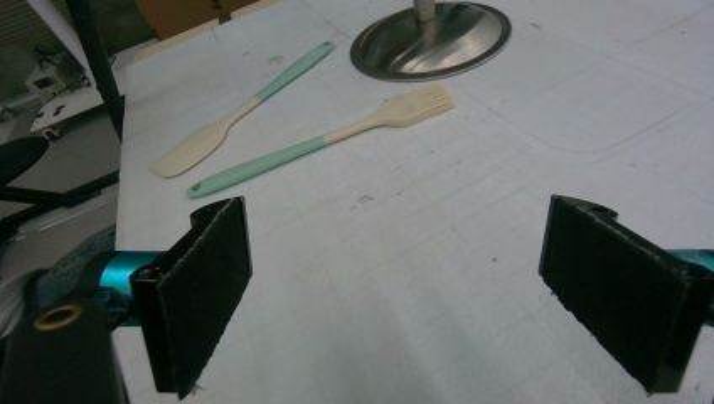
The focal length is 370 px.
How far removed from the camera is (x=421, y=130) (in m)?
0.26

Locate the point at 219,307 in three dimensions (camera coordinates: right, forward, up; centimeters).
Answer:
(-3.0, 8.1, -2.3)

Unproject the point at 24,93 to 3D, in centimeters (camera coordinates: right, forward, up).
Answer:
(-205.5, 225.0, 67.5)

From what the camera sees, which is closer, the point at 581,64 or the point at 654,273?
the point at 654,273

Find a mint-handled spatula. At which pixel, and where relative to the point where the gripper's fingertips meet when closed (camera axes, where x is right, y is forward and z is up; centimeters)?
(245, 108), offset (-10.9, 21.7, 9.3)

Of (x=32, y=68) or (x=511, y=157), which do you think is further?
(x=32, y=68)

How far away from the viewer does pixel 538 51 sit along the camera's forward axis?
29.0cm

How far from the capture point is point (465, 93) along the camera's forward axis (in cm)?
27.5

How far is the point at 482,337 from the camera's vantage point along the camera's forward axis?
15.8 cm

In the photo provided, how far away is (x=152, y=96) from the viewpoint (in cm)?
39.6

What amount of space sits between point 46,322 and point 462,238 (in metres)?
0.17

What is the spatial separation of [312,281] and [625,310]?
0.487ft

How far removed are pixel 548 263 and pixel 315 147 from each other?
0.645 ft

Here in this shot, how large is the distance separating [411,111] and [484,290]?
5.58 inches

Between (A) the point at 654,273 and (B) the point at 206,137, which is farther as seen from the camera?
(B) the point at 206,137

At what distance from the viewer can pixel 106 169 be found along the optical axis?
4.957ft

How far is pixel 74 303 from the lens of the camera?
60 mm

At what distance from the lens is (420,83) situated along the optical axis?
0.30 meters
